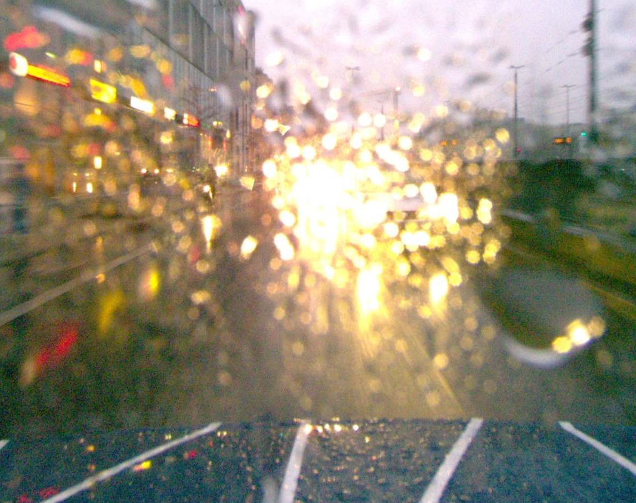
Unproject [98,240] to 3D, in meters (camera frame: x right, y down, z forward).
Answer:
(-5.09, -0.28, 11.67)

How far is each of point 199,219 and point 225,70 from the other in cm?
2746

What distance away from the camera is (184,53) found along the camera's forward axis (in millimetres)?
33657

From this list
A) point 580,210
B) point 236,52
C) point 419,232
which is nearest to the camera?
point 580,210

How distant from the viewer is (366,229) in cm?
1011

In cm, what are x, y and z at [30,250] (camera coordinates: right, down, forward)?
(-585, -4, 1025)

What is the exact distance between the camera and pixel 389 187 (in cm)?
979

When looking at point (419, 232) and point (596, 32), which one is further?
point (596, 32)

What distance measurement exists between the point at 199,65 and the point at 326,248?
32.8m

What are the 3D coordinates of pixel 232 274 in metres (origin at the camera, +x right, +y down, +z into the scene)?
(-1.31, 0.32, 7.84)

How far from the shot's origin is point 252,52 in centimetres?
6362

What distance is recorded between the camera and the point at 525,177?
28.9 ft

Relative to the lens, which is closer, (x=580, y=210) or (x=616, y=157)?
(x=580, y=210)

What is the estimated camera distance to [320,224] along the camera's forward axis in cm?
1388

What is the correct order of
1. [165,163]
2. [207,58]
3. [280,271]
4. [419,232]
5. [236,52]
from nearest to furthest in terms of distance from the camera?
[280,271] → [419,232] → [165,163] → [207,58] → [236,52]

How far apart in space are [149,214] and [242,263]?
330 inches

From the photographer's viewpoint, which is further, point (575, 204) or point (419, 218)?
point (419, 218)

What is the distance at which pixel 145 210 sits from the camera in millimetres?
15142

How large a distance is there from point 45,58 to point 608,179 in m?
14.4

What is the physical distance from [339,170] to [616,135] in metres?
26.4

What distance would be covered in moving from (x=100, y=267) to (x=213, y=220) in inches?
404

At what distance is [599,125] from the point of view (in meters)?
19.8

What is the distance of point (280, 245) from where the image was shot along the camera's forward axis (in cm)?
1041
